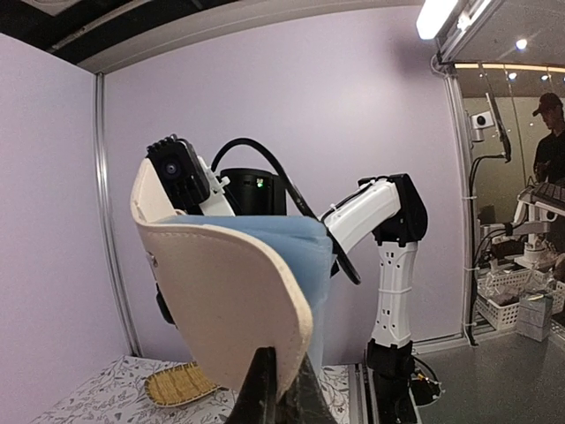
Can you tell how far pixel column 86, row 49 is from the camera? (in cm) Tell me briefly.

In camera coordinates, pixel column 86, row 49 has a depth of 203.6 cm.

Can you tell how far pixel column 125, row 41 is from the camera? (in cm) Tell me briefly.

In camera coordinates, pixel column 125, row 41 has a depth of 205.6 cm.

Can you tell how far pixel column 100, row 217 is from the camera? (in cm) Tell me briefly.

In camera coordinates, pixel column 100, row 217 has a depth of 83.4 cm.

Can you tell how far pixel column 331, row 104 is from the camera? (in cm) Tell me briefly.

In camera coordinates, pixel column 331, row 104 has a depth of 71.4 cm.

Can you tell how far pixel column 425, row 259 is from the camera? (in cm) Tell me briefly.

In camera coordinates, pixel column 425, row 259 has a depth of 69.3 cm.

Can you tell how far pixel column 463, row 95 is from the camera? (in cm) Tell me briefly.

In camera coordinates, pixel column 463, row 95 has a depth of 62.6 cm.

